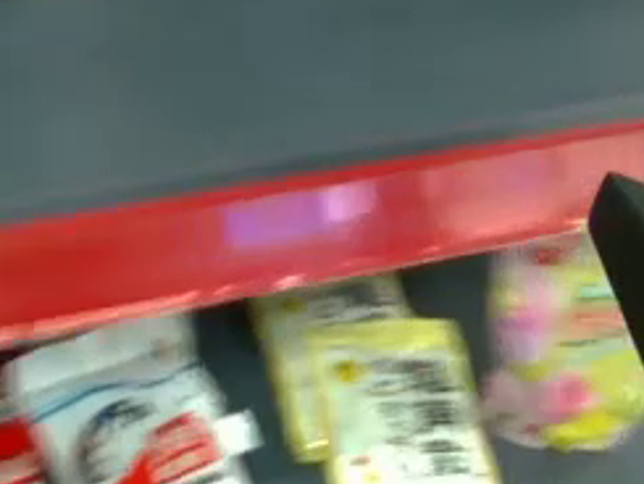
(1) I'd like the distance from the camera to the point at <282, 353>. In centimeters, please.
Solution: About 71.3 centimeters.
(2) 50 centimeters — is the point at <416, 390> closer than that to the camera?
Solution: nope
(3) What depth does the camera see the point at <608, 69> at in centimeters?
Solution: The camera is 34.5 centimeters from the point at <608, 69>.
